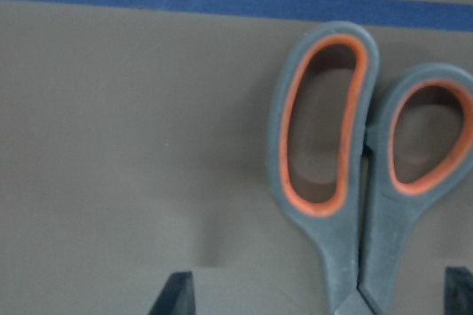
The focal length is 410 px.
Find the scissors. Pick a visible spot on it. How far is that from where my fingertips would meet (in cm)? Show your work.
Where the fingertips would meet: pixel (316, 280), depth ≈ 16.0 cm
Scissors: pixel (359, 258), depth ≈ 15.7 cm
Ahead = object depth − fingertip depth = 15.7 − 16.0 = -0.3 cm
Right of the fingertips ≈ 1.6 cm
Down from the fingertips ≈ -1.0 cm
Distance = √(ahead² + right² + down²) = √((-0.3)² + 1.6² + (-1.0)²) = 1.9 cm
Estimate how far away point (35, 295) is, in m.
0.160
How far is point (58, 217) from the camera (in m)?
0.157
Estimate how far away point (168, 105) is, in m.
0.154
